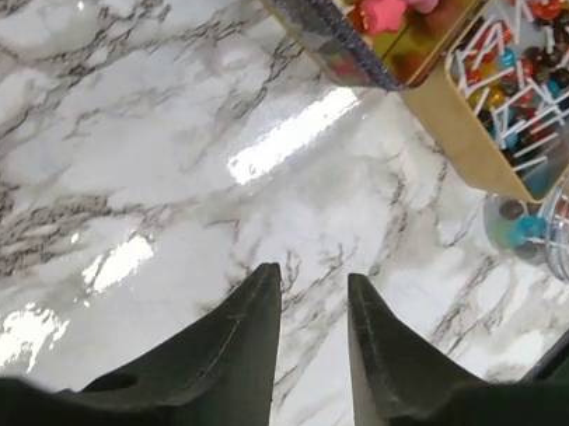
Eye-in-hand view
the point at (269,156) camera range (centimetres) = 27.9
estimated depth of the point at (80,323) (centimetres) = 25.8
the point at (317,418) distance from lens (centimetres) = 33.0
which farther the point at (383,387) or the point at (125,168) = point at (125,168)
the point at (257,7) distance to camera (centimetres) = 26.0
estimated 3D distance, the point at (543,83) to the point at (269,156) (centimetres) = 18.6
